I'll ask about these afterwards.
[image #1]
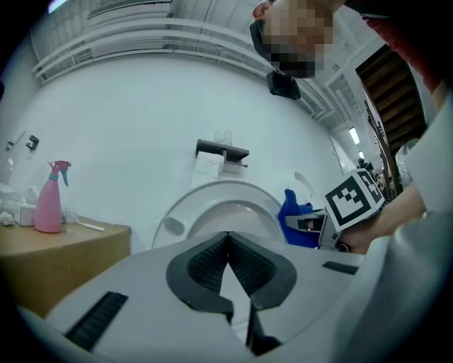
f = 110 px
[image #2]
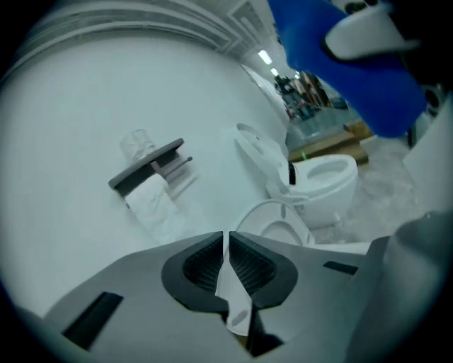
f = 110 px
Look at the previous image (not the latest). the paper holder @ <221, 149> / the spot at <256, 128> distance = 530 mm
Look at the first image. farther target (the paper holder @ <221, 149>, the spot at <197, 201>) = the paper holder @ <221, 149>
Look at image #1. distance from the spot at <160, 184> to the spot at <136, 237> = 277 mm
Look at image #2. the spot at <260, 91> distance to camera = 1994 mm
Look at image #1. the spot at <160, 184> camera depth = 479 mm
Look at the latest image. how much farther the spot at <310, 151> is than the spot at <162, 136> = 831 mm
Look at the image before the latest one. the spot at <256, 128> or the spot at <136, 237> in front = the spot at <136, 237>
